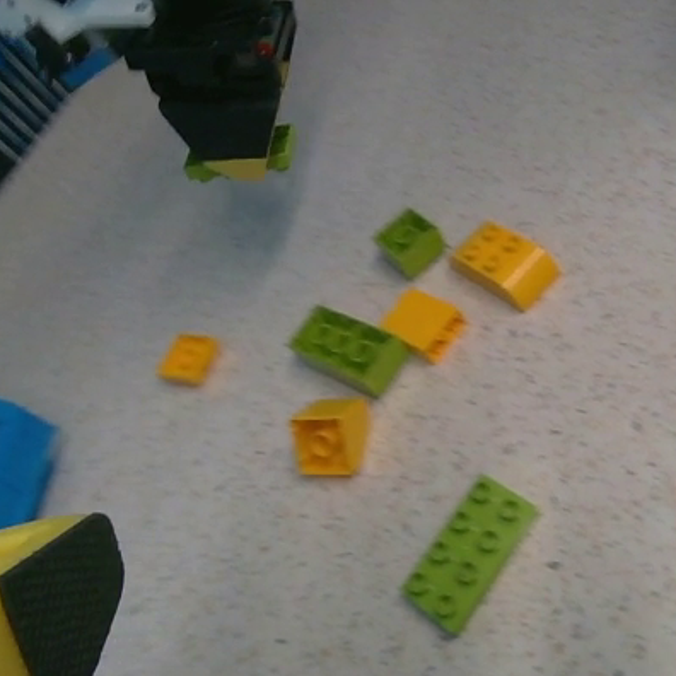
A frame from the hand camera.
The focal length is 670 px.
Hey, how wide's the orange lego seen at <499, 258>?
A. 0.164 m
B. 0.036 m
C. 0.059 m
D. 0.099 m
Answer: B.
From this photo, how wide is the green brick seen at <449, 582>?
A. 0.011 m
B. 0.019 m
C. 0.032 m
Answer: C.
Find the depth of the orange lego seen at <499, 258>.
A. 0.367 m
B. 0.198 m
Answer: A.
Please estimate the real-world length of the green brick seen at <449, 582>, taking its longest visible dimension.
A. 0.041 m
B. 0.064 m
Answer: B.
Which object has the greater depth, the green lego seen at <335, 343> or the green brick seen at <449, 582>?
A. the green lego
B. the green brick
Answer: A.
